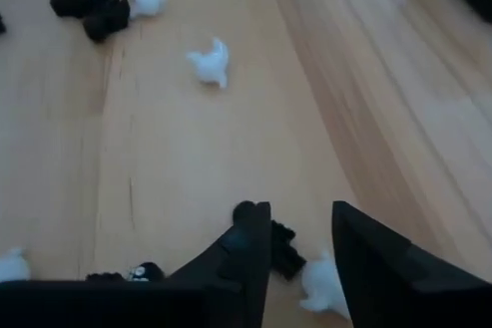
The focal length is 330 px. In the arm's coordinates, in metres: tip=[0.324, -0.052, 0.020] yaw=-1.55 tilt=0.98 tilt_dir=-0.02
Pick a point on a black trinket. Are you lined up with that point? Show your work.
Black trinket: at (283, 249)
Going straight down, the gripper lands at: (292, 239)
Error right in the image: about -0.004 m
Error up in the image: about -0.005 m
Image right, in the arm's axes = (cos(yaw), sin(yaw)) = (cos(-1.55), sin(-1.55)) = (0.021, -1.000)
Image up, in the arm's axes = (-sin(yaw), cos(yaw)) = (1.000, 0.021)
Move = error right * image right + error up * image up = -0.004 * (0.021, -1.000) + (-0.005) * (1.000, 0.021) = (-0.005, 0.004) m
New position = tip + move = (0.324, -0.052) + (-0.005, 0.004) = (0.319, -0.048) m
Length of the move = sqrt((-0.005)^2 + 0.004^2) = 0.006 m
Lined up (within 0.02 m)? 0.006 < 0.02, so yes
